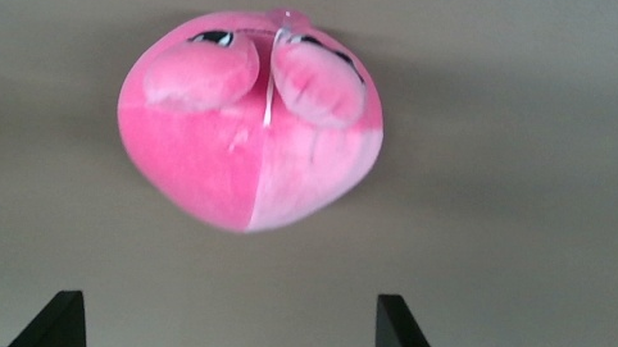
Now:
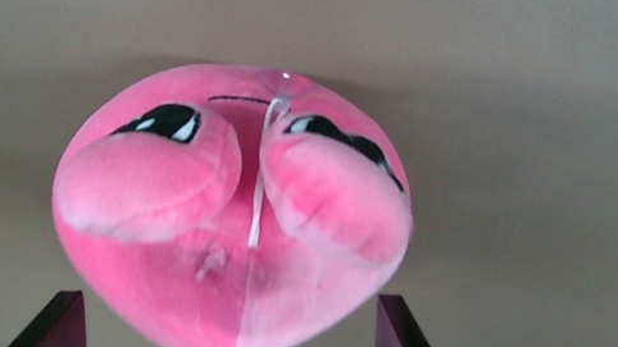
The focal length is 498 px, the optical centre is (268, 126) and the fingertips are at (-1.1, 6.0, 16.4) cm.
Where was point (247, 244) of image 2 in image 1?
[263, 124]
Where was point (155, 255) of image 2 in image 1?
[200, 136]
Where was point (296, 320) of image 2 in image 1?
[297, 185]
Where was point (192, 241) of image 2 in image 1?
[226, 124]
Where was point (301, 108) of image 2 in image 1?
[298, 36]
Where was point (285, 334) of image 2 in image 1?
[289, 192]
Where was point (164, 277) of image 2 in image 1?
[206, 152]
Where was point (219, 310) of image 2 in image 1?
[244, 173]
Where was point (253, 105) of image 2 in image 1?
[265, 35]
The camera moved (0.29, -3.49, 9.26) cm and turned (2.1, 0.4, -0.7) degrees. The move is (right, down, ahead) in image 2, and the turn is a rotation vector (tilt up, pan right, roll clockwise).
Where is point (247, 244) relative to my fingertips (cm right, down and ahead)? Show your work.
Match in image 1: (263, 124)
Lens distortion: small
Without the rotation = (263, 124) rotated by (-2.1, -0.4, 0.7) degrees = (259, 142)
Disparity in y = 142 - 244 = -102 px
Pixels from centre = 142 - 126 = 16 px
Depth = (focal length * move down - pixels from centre * move ahead) / disparity = (498 * (-3.49) - 16 * 9.26) / (-102) = (-1738.02 - 148.16) / (-102) = -1886.18 / (-102) = 18.5 cm
Right of the camera = (x - centre x) * depth / focal length = (247 - 268) * 18.5 / 498 = -0.8 cm
Down from the camera = (y - centre y) * depth / focal length = (244 - 126) * 18.5 / 498 = 4.4 cm
Offset = (right, down, depth) - fingertips = (-0.8, 4.4, 18.5) - (-1.1, 6.0, 16.4) = (0.3, -1.6, 2.1) cm
Between the fingers? no
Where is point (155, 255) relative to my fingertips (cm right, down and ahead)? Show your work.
Match in image 1: (200, 136)
Lens distortion: small
Without the rotation = (200, 136) rotated by (-2.1, -0.4, 0.7) degrees = (196, 153)
Disparity in y = 153 - 255 = -102 px
Pixels from centre = 153 - 126 = 27 px
Depth = (focal length * move down - pixels from centre * move ahead) / disparity = (498 * (-3.49) - 27 * 9.26) / (-102) = (-1738.02 - 250.02) / (-102) = -1988.04 / (-102) = 19.5 cm
Right of the camera = (x - centre x) * depth / focal length = (155 - 268) * 19.5 / 498 = -4.4 cm
Down from the camera = (y - centre y) * depth / focal length = (255 - 126) * 19.5 / 498 = 5.1 cm
Offset = (right, down, depth) - fingertips = (-4.4, 5.1, 19.5) - (-1.1, 6.0, 16.4) = (-3.3, -0.9, 3.1) cm
Between the fingers? no
